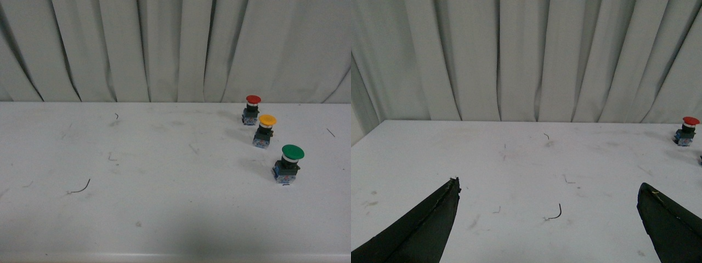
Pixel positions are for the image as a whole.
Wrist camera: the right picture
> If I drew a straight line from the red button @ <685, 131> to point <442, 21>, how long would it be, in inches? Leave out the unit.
27.1
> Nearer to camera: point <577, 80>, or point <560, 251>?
point <560, 251>
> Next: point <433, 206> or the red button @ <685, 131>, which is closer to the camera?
point <433, 206>
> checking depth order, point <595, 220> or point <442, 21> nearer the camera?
point <595, 220>
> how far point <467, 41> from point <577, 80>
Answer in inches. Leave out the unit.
12.3
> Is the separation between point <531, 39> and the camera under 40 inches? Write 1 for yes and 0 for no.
1
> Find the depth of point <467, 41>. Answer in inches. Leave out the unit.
21.5
